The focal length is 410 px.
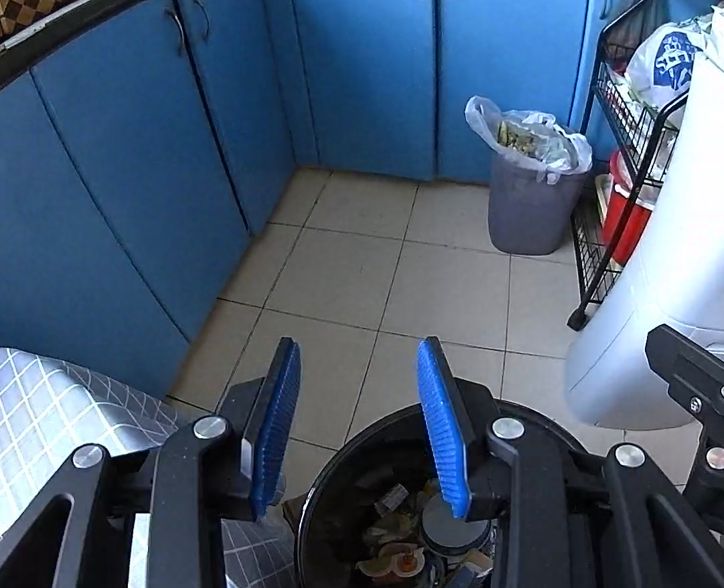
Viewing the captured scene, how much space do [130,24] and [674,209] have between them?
2.918 ft

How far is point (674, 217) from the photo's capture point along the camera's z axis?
43.5cm

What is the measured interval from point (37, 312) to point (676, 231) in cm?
91.1

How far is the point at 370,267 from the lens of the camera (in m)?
1.065

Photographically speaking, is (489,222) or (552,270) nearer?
(552,270)

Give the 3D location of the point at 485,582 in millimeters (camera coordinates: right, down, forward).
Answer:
(137, 329, 368)

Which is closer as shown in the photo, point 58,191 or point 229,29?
point 58,191

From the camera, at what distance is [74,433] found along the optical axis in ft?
0.697

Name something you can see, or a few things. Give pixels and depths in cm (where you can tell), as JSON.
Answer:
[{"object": "tall white appliance", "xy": [714, 253]}, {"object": "wire rack", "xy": [621, 139]}, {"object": "plastic bag", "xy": [561, 154], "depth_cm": 81.4}, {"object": "round black trash bin", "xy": [333, 467], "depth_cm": 26.4}]

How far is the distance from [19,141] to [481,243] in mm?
1056

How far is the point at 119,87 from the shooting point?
1.757 feet

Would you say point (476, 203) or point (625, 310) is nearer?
point (625, 310)

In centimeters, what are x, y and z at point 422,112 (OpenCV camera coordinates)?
(16.6, -48.6, 103.1)

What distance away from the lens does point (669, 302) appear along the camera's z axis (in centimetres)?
46.9

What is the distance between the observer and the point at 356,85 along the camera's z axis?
1.016m

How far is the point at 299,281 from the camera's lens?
1.052 metres

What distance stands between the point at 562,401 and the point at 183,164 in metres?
0.938

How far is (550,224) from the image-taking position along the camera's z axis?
0.941 meters
